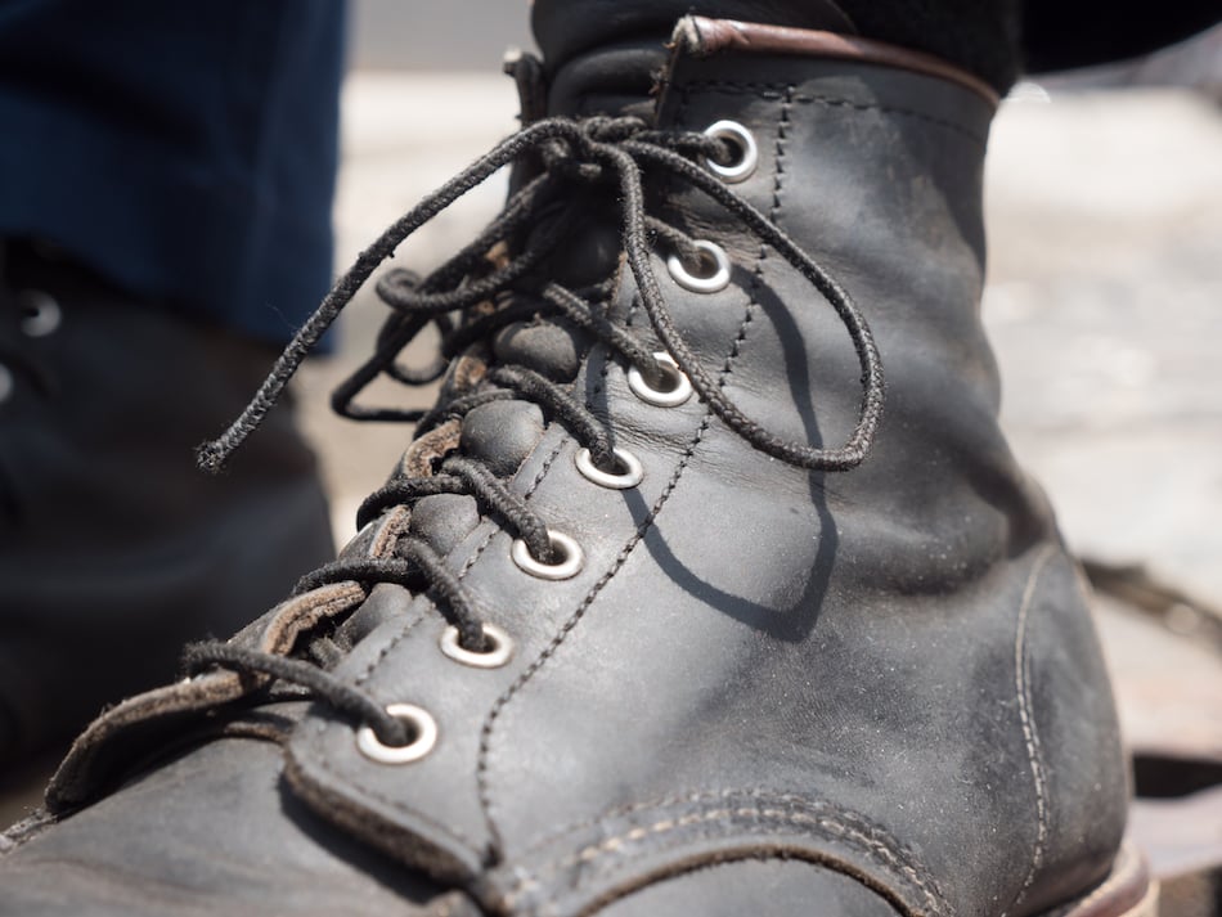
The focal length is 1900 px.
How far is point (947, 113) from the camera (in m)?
0.348
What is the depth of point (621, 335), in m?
0.317
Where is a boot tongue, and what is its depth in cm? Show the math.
Position in the image: (609, 81)
Edge pixels: (548, 99), (665, 62)
Apparent size = sqrt((665 - 548)**2 + (99 - 62)**2) = 123 px
Actual size ~ 2.2 cm
Depth = focal length * actual size / apparent size = 1900 * 2.2 / 123 = 34.0 cm
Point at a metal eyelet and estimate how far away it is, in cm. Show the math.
Position in the image: (400, 751)
Edge pixels: (360, 753), (436, 723)
Apparent size = sqrt((436 - 360)**2 + (753 - 723)**2) = 82 px
Actual size ~ 1.2 cm
Depth = focal length * actual size / apparent size = 1900 * 1.2 / 82 = 27.8 cm
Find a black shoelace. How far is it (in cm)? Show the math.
Position in the image: (501, 287)
Edge pixels: (192, 668), (727, 153)
Apparent size = sqrt((727 - 192)**2 + (668 - 153)**2) = 743 px
Actual size ~ 12.5 cm
Depth = focal length * actual size / apparent size = 1900 * 12.5 / 743 = 32.0 cm
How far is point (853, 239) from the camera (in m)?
0.335
